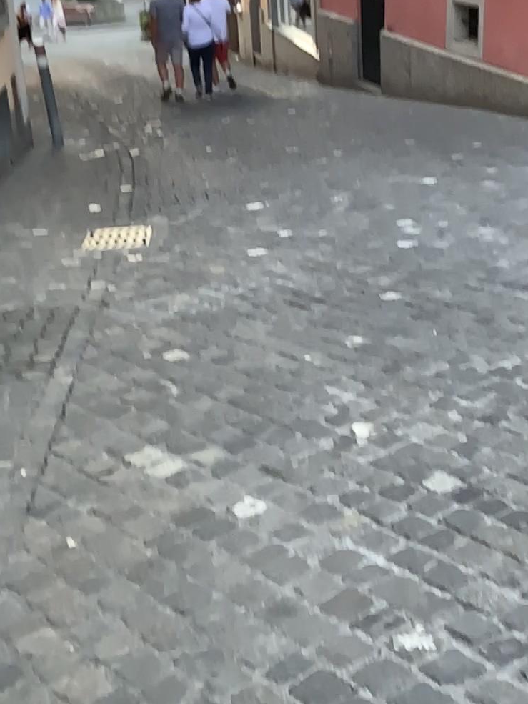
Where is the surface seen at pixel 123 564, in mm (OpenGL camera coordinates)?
(-339, -506, -2824)

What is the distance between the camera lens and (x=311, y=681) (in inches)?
90.7

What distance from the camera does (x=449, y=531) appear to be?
2.84 meters

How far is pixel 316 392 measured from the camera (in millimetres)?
3827

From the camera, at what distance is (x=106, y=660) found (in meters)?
2.44

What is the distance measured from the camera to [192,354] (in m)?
4.28

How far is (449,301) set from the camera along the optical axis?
4671 millimetres

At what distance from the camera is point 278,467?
10.8 feet

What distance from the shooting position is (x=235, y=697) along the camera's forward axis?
7.47 ft

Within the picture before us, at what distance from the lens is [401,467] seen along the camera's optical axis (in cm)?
322
